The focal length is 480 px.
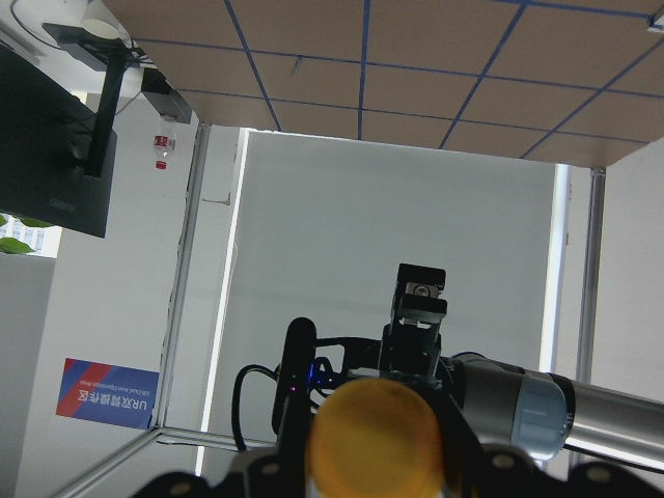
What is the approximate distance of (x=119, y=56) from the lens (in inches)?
46.18

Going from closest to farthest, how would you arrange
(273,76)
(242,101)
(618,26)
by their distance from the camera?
(618,26) < (273,76) < (242,101)

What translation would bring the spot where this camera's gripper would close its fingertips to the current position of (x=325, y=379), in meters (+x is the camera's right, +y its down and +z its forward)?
(-0.020, 0.036, 0.187)

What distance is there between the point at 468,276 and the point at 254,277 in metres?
1.07

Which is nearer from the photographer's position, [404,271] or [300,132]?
[404,271]

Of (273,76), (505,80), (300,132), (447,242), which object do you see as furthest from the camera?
(447,242)

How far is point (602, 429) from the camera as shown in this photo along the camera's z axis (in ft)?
1.71

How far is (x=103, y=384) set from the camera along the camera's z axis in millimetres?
2369

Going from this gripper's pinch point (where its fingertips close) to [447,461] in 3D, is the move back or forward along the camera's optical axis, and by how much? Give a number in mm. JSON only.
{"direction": "back", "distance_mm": 26}

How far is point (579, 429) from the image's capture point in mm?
522

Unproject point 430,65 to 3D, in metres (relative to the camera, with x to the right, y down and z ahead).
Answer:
(0.182, -0.356, 0.949)

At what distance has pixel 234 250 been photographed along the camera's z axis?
244.1cm

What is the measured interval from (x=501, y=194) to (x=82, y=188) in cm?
187.9

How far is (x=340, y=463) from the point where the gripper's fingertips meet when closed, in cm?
2.8

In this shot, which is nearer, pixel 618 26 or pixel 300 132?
pixel 618 26

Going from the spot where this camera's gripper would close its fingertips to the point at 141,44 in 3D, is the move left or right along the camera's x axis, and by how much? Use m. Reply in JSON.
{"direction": "left", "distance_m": 0.424}

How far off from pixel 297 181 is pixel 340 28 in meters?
1.61

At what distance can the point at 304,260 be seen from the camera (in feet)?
7.94

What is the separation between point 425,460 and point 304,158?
239.4cm

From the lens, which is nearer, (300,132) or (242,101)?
(242,101)

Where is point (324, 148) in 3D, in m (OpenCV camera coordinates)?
(-0.072, -0.498, 2.461)

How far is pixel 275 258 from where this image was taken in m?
2.43

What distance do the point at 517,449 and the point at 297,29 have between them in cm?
88.9

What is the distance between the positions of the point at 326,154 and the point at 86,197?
1378 millimetres

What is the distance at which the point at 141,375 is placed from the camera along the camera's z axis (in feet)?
7.77

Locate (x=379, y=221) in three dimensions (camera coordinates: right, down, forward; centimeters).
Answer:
(20.7, -12.3, 241.7)

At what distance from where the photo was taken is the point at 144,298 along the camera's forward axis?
2.41 m
